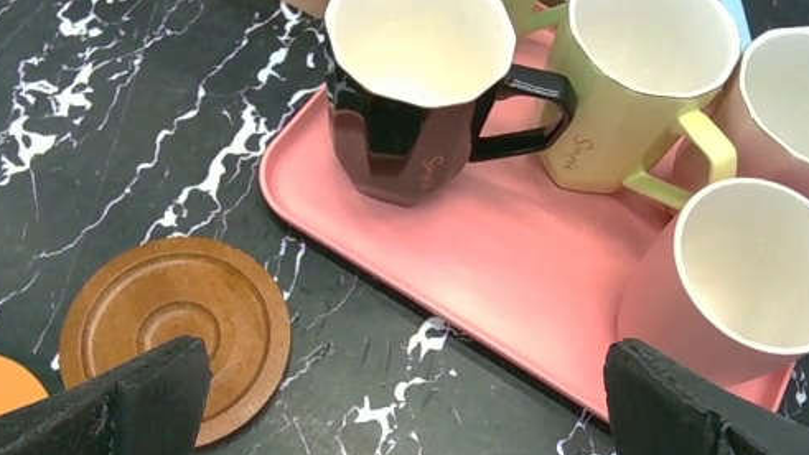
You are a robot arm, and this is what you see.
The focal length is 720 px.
Q1. Taking leftward in the camera view as positive, is the sideways position of the yellow mug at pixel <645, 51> minus that of the gripper negative or positive?
A. negative
B. positive
A1. A

Q2. Choose true or false: in the wrist camera view, the gripper is to the right of the yellow mug.
A. true
B. false
A2. B

Q3. If this image were split down the middle into two tiles, which tile would hold the orange-brown coaster at pixel <183, 287>, right or left?
A. left
B. right
A3. A

